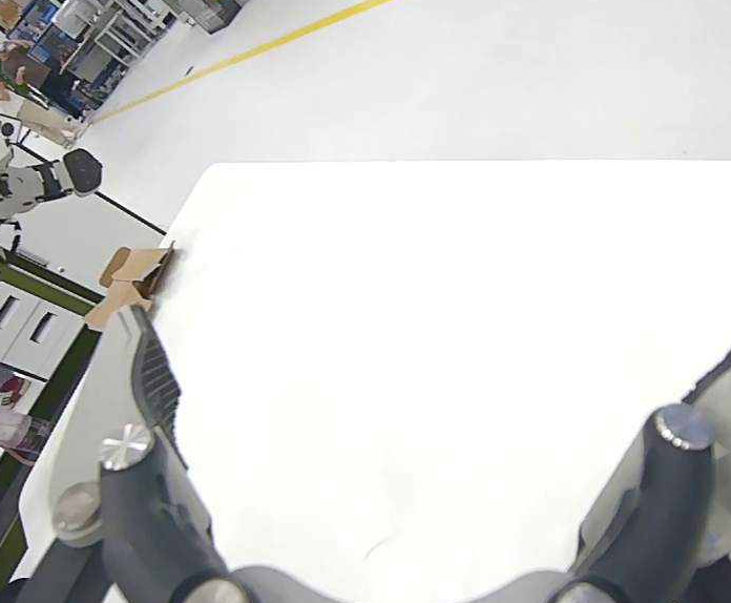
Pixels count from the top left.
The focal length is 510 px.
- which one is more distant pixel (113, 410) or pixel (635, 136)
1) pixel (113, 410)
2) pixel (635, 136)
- 2
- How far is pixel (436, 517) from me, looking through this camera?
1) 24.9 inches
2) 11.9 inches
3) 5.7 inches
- 2
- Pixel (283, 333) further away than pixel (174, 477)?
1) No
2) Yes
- 2
